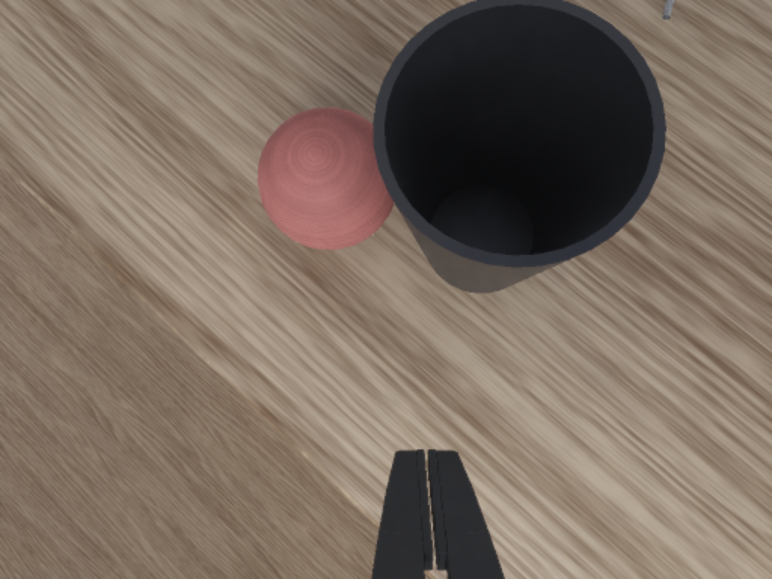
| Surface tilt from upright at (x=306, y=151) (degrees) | 83 |
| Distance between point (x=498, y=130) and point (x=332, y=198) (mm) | 65 |
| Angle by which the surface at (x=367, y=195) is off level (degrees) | 51 |
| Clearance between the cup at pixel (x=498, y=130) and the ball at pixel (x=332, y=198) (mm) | 9 |
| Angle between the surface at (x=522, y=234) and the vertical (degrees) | 90 |
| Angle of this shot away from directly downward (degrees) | 10 |
